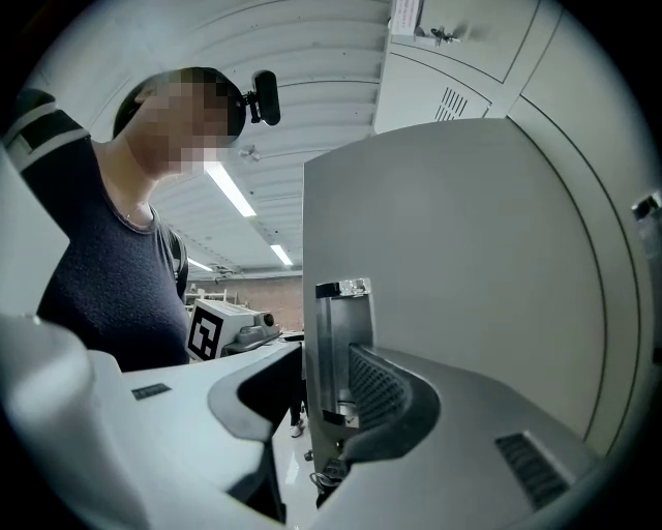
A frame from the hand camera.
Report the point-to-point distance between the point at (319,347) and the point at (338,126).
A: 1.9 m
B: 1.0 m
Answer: A
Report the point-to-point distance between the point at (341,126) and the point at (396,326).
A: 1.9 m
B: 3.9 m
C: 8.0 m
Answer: A
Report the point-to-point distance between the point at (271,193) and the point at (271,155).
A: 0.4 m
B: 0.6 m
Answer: B
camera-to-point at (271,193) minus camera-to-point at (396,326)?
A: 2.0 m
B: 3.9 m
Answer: A
